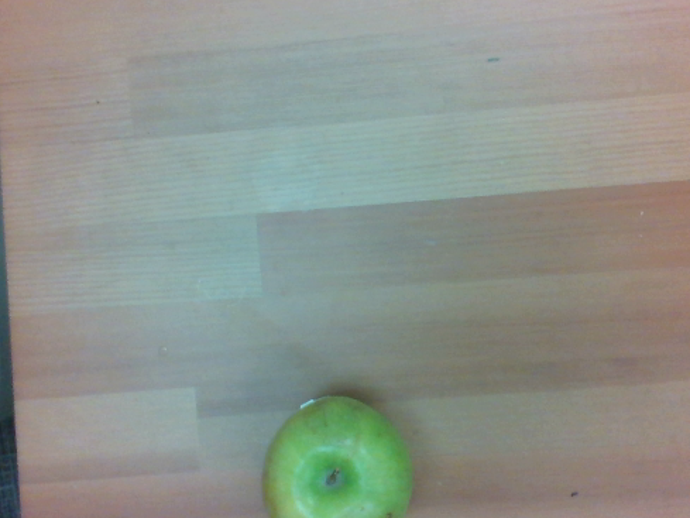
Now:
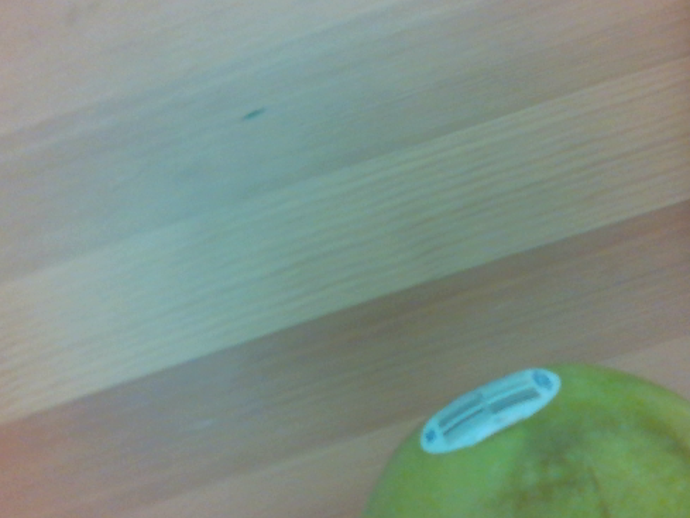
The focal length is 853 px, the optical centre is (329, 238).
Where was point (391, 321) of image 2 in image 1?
[561, 206]
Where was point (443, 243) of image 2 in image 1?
[606, 164]
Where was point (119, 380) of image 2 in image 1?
[381, 201]
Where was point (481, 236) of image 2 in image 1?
[631, 166]
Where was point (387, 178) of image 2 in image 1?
[580, 116]
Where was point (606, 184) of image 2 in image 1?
out of view
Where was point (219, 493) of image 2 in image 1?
[425, 289]
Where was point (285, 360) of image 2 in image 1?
[488, 215]
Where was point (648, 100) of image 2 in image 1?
out of view
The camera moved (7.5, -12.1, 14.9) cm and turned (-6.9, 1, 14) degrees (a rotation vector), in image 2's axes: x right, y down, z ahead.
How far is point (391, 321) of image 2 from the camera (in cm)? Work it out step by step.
Match in image 1: (561, 206)
Lens distortion: small
Corrected for the turn = (561, 206) rotated by (6.9, -1, -14) degrees = (521, 49)
Shift in y = 49 - 321 = -272 px
Pixels from centre = 49 - 238 = -189 px
Depth = (focal length * move down - pixels from centre * move ahead) / shift = (853 * (-12.1) - (-189) * 14.9) / (-272) = (-10321.3 - (-2816.1)) / (-272) = -7505.2 / (-272) = 27.6 cm
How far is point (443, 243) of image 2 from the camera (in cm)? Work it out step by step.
Match in image 1: (606, 164)
Lens distortion: small
Corrected for the turn = (606, 164) rotated by (6.9, -1, -14) degrees = (557, -4)
Shift in y = -4 - 243 = -247 px
Pixels from centre = -4 - 238 = -242 px
Depth = (focal length * move down - pixels from centre * move ahead) / shift = (853 * (-12.1) - (-242) * 14.9) / (-247) = (-10321.3 - (-3605.8)) / (-247) = -6715.5 / (-247) = 27.2 cm
